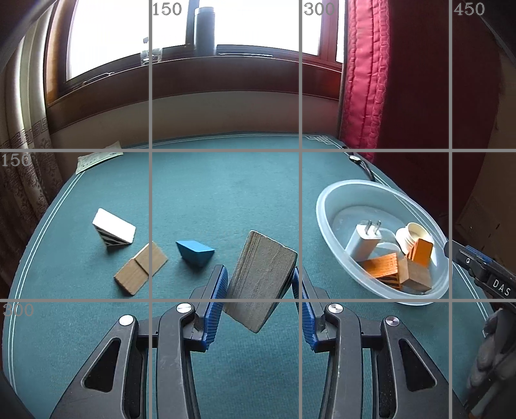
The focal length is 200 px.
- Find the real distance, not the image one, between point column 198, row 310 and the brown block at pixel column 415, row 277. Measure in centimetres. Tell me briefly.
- Just about 21.8 centimeters.
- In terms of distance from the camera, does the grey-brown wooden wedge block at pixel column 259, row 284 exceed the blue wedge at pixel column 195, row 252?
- No.
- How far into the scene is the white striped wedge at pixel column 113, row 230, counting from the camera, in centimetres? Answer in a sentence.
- It's about 19.7 centimeters away.
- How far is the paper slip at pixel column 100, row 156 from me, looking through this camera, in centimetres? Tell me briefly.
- Estimated at 38.7 centimeters.
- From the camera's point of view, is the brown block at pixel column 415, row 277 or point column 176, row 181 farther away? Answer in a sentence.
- The farther one is point column 176, row 181.
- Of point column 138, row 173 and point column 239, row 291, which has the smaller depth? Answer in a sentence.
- Point column 239, row 291 is in front.
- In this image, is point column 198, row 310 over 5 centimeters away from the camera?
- Yes.
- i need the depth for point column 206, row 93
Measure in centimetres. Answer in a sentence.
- It's roughly 47.2 centimeters from the lens.
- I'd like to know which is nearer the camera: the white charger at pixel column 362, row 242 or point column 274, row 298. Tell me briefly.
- Going with point column 274, row 298.
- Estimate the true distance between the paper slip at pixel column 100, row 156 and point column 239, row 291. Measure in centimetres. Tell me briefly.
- Somewhere around 53.7 centimeters.
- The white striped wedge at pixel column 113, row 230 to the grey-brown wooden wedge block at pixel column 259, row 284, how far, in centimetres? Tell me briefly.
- About 20.2 centimeters.
